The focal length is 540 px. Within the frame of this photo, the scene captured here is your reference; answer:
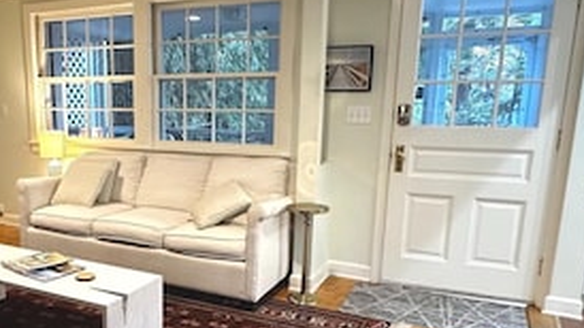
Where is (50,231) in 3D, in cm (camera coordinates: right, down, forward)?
(-179, 49, 373)

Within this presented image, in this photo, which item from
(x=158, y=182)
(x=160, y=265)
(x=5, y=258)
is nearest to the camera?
(x=5, y=258)

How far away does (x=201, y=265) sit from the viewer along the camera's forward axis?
10.9 ft

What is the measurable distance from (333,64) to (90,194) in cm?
200

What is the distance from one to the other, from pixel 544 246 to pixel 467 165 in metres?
0.66

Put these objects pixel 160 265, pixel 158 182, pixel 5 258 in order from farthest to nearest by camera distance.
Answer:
pixel 158 182 → pixel 160 265 → pixel 5 258

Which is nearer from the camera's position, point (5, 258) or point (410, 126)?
point (5, 258)

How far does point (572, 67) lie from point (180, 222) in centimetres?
250

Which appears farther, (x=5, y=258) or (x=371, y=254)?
(x=371, y=254)

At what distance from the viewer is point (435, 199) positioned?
382 centimetres

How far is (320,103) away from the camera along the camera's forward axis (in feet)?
12.1

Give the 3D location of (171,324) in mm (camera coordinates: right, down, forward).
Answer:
(-685, 912, 2930)

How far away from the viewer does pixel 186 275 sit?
3.37 meters

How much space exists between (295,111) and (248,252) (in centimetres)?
119

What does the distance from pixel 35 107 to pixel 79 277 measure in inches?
115

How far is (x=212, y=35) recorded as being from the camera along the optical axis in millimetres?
4255

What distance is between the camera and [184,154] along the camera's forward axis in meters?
4.29

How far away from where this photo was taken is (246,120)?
423 cm

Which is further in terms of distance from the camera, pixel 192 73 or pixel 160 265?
pixel 192 73

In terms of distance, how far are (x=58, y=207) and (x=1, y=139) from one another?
1.84 metres

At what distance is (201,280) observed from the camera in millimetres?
3333

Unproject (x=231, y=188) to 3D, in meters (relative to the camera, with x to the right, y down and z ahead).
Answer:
(-0.43, 0.17, 3.64)

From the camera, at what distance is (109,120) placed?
4731mm
